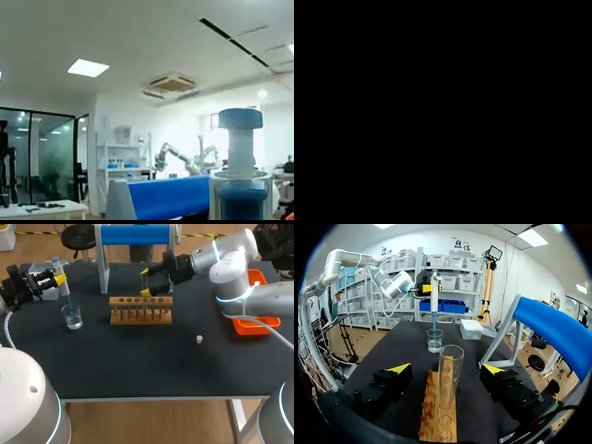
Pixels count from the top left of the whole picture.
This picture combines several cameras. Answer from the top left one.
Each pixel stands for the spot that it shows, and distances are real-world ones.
**Question:** How far are the point at [147, 183] and the point at [138, 58] from each other? Roughly is fine. Answer in a sentence.
**Answer:** In the real scene, the point at [147, 183] and the point at [138, 58] are separated by 3.4 m, point to point.

**Question:** Is distance camera to the point at [147, 183] smaller than 0.5 m? Reply YES or NO.
**Answer:** YES

**Question:** I want the one farther from the camera, the point at [175, 120] or the point at [138, 58]. Answer in a sentence.
**Answer:** Looking at the point at [175, 120] and the point at [138, 58], the one further back is the point at [175, 120].

**Question:** What is the distance between the camera and the point at [38, 99]? Roughly is fine. Answer in a sentence.
**Answer:** The distance from the camera to the point at [38, 99] comes out to 5.6 m.

**Question:** In terms of distance from the camera, by what margin does the point at [122, 178] exceed the point at [43, 212]? Roughly is fine. Answer in a sentence.
**Answer:** Subtracting the depth of the point at [43, 212] from that of the point at [122, 178] gives 3.3 m.

**Question:** At what distance from the camera does the point at [107, 182] appear? Roughly is fine. Answer in a sentence.
**Answer:** The z-distance from the camera to the point at [107, 182] is 4.6 m.

